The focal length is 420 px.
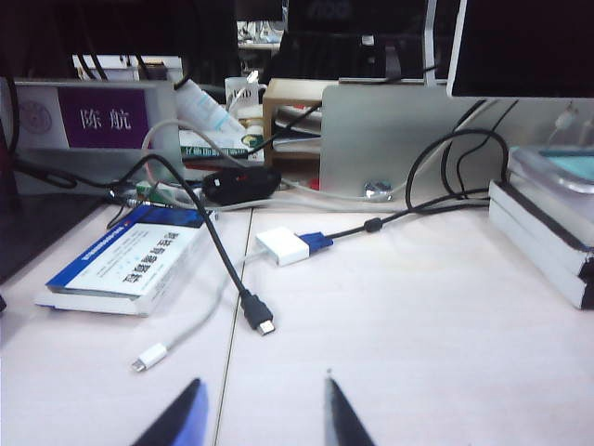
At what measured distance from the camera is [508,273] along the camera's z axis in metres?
0.440

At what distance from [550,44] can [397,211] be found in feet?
0.835

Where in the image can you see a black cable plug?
[260,316]

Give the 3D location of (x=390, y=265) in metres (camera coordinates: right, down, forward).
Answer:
(0.091, 0.044, 0.449)

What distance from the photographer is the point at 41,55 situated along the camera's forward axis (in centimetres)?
58.1

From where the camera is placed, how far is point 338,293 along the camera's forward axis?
404mm

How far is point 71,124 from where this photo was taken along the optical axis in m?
0.534

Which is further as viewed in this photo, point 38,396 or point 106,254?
point 106,254

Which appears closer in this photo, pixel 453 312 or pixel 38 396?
pixel 38 396

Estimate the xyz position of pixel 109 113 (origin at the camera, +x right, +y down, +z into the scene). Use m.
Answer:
(-0.244, -0.137, 0.528)

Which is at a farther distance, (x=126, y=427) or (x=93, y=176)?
(x=93, y=176)

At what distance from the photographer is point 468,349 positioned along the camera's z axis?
0.338 m

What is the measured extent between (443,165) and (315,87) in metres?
0.245

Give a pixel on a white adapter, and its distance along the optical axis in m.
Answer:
(287, 246), 0.458 m

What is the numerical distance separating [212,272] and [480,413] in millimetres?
270

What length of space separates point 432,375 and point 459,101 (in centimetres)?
36.6

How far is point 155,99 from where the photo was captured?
521 millimetres

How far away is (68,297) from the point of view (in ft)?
1.192

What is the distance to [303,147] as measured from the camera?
627mm
